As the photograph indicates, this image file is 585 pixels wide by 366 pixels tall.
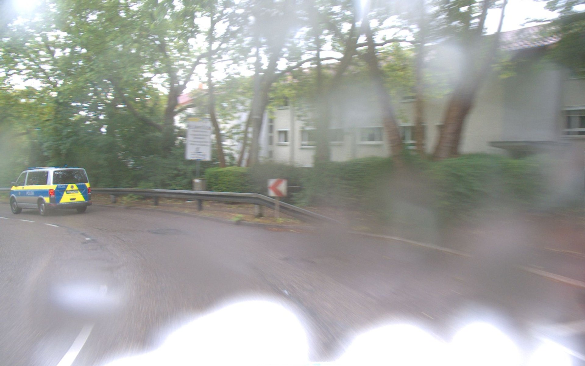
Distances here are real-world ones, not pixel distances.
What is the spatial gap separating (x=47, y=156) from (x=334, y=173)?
934 inches

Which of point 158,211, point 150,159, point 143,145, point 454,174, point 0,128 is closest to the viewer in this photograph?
point 454,174

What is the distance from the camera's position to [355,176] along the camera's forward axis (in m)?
15.9

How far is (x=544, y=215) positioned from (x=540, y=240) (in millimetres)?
2703

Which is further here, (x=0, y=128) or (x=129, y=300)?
(x=0, y=128)

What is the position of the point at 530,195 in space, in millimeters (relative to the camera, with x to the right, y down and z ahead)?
(5796, 372, 12254)

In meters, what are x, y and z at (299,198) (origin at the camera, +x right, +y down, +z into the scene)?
(0.06, 0.66, 18.34)

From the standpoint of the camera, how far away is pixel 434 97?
75.4 feet

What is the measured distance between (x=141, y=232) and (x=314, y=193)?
6338mm

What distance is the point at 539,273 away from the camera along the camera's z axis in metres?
7.21

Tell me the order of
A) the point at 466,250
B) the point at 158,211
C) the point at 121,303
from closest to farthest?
the point at 121,303, the point at 466,250, the point at 158,211

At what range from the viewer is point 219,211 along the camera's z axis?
18503 mm

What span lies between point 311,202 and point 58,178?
1070 cm

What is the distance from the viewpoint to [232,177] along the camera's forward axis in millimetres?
21096

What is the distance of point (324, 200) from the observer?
702 inches

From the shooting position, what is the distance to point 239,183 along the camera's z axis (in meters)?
21.0

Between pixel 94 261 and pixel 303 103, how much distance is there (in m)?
22.0

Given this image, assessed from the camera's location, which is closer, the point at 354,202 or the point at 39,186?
the point at 354,202

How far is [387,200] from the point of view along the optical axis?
49.3 feet

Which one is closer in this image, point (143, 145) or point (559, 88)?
point (559, 88)

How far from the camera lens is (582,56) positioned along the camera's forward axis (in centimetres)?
1678

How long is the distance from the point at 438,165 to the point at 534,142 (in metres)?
12.1

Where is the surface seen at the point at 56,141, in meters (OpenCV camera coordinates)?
(-13.95, -2.11, 28.55)
